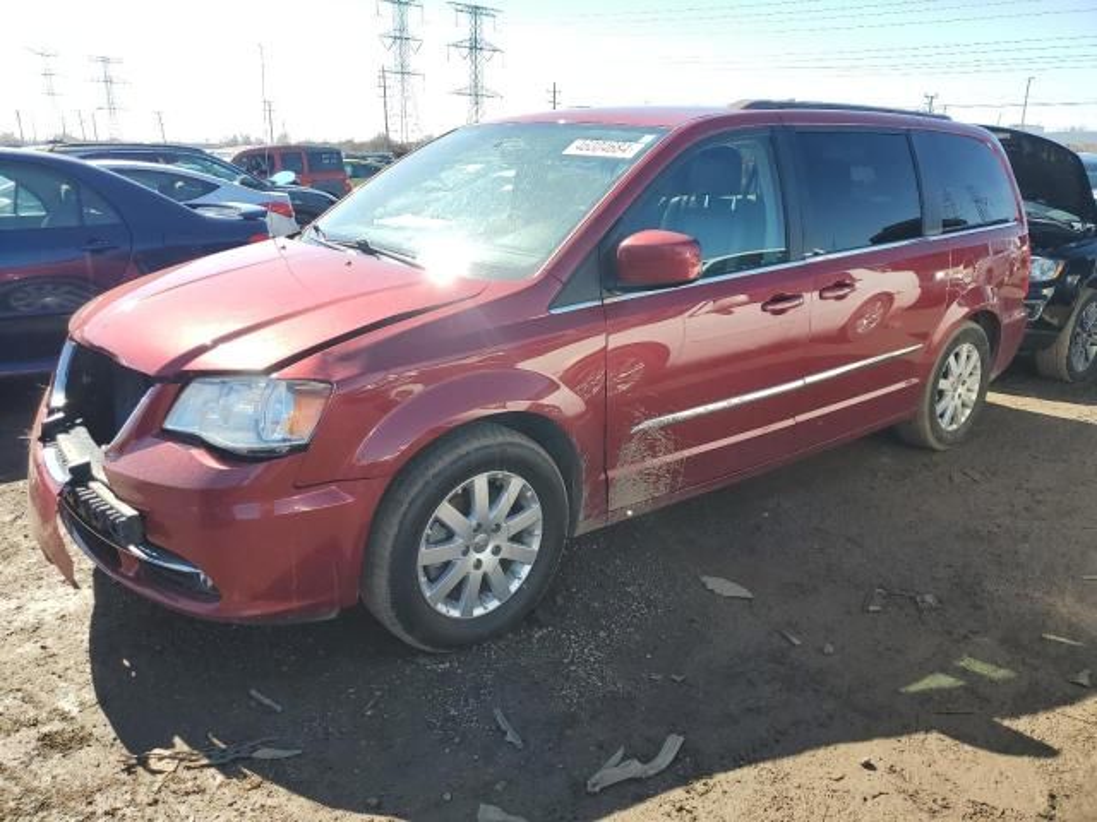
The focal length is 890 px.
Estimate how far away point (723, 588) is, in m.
3.531
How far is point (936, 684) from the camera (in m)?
2.957
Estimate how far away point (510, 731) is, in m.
2.635
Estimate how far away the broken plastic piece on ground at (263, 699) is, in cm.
272.9
